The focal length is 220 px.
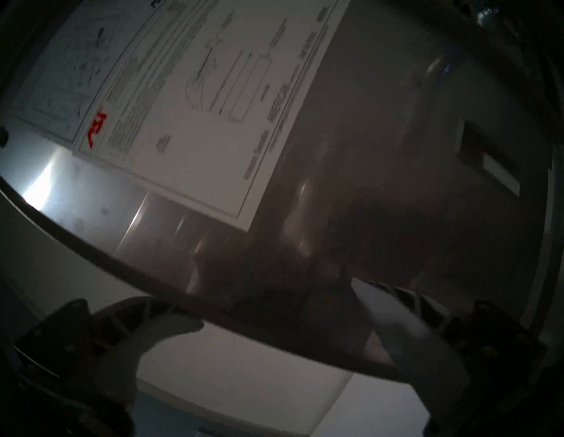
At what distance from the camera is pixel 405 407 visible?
28.0cm

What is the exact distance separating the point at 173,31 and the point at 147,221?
0.142 metres

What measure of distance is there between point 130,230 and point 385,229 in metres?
0.139

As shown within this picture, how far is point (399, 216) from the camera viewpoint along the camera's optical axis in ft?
0.375

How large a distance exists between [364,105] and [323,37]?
7.0 cm

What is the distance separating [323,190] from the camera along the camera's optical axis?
0.113 meters

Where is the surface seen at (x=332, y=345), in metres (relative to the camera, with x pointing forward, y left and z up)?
(0.113, -0.028, -0.070)

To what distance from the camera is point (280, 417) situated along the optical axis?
0.437 m

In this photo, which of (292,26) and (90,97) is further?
(292,26)

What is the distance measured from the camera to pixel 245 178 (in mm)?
120

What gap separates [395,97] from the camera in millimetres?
125

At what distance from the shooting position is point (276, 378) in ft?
1.451

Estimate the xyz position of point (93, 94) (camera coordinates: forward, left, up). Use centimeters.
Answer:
(11.7, 13.0, 8.6)

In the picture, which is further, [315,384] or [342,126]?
[315,384]

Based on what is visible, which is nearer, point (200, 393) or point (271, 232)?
point (271, 232)

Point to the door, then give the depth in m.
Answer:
(366, 152), 0.118 m

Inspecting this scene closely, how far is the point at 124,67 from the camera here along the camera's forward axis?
122 mm

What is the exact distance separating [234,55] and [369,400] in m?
0.568
